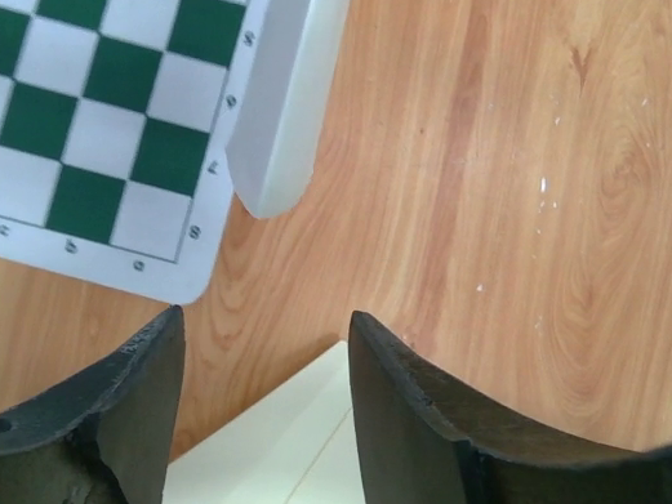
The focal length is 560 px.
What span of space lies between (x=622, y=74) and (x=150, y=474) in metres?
0.349

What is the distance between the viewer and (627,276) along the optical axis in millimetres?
344

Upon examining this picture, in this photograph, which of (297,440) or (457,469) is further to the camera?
(297,440)

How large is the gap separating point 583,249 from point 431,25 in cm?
15.6

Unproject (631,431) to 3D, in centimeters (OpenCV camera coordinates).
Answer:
(17.0, 10.4, 34.2)

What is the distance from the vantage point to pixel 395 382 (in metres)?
0.099

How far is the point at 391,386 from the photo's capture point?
0.100m

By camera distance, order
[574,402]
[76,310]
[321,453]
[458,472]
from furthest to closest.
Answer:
[574,402], [321,453], [76,310], [458,472]

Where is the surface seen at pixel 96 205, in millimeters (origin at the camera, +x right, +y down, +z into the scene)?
(-130, -25, 291)

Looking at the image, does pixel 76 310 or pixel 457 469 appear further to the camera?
pixel 76 310

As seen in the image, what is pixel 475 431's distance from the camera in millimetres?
78

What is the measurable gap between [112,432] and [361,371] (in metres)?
0.065

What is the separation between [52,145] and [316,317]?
0.567 feet

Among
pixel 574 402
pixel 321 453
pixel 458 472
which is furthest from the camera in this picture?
pixel 574 402

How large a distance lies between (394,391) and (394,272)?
22.2 cm

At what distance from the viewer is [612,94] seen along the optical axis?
345 mm

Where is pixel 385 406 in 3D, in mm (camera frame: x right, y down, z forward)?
(9, 29, 105)

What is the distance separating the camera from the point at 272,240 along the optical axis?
308 mm

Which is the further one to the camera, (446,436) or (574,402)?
(574,402)

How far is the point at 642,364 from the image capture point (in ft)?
1.129

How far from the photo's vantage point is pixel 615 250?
1.125 feet

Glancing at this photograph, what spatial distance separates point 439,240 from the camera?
1.065 feet

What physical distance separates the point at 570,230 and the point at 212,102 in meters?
0.217
